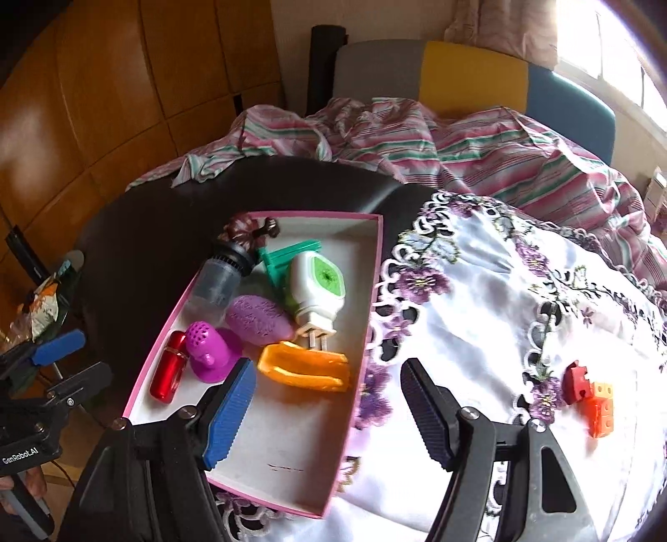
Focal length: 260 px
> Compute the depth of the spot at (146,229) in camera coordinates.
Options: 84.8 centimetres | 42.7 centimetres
42.7 centimetres
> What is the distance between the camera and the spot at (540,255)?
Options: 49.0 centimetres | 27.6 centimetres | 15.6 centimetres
27.6 centimetres
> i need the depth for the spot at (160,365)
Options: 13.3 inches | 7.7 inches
7.7 inches
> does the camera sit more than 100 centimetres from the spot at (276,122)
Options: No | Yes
No
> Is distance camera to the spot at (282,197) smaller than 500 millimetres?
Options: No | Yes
Yes
